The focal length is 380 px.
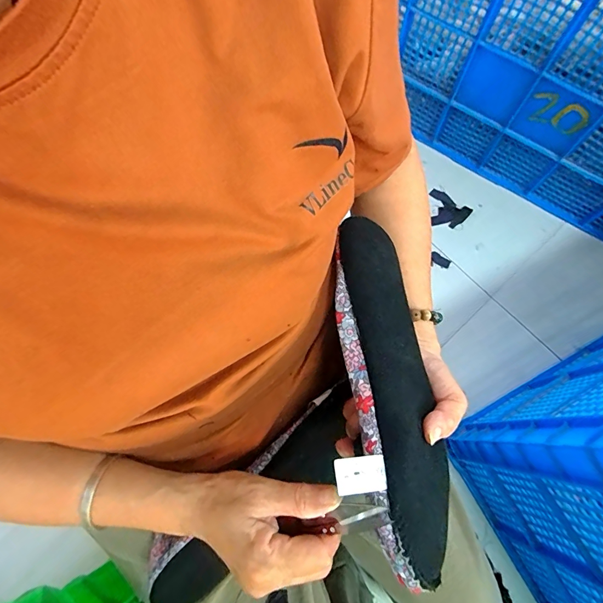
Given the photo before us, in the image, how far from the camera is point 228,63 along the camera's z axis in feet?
0.551

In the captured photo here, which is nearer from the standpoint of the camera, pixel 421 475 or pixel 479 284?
pixel 421 475

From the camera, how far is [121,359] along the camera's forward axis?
8.00 inches

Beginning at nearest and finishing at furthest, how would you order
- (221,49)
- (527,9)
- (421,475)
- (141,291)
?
(221,49), (141,291), (421,475), (527,9)

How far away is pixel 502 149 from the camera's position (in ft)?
2.995

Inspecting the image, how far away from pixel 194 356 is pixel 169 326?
2.2cm

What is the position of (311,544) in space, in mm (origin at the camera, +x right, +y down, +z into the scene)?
(6, 154, 235)

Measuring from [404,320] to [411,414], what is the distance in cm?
8.1

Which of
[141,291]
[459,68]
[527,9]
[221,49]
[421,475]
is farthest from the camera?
[459,68]

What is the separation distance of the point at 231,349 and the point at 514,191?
3.325 feet

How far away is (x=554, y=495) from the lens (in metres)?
0.487

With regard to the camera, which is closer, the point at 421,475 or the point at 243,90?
the point at 243,90

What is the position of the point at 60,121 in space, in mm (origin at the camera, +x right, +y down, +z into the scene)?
(-90, -67, 149)

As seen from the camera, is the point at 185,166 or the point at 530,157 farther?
the point at 530,157

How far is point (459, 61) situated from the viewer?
0.817 meters

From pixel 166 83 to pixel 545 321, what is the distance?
3.146 feet

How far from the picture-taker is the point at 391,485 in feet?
0.747

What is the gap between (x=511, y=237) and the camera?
946 millimetres

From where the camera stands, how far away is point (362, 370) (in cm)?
26.8

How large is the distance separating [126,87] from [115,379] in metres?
0.138

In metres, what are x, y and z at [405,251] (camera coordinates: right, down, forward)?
(0.096, -0.045, 0.350)

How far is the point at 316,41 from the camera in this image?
16.9 centimetres

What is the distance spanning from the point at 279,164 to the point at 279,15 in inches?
2.36
